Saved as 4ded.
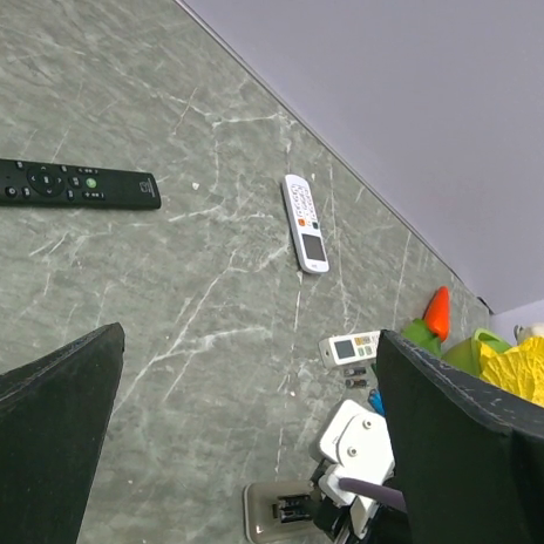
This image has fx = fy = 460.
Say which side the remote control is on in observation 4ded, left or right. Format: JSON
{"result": "left"}
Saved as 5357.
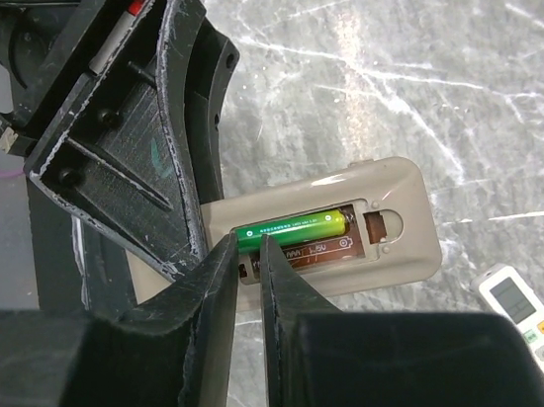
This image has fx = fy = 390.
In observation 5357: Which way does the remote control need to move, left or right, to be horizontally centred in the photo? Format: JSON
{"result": "left"}
